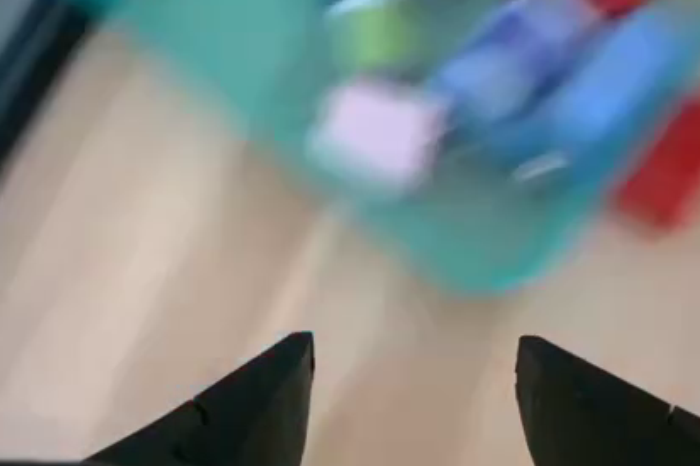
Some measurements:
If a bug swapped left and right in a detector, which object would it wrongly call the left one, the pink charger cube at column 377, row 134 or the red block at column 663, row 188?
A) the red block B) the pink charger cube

A

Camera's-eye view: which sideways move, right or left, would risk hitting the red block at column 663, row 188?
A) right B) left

A

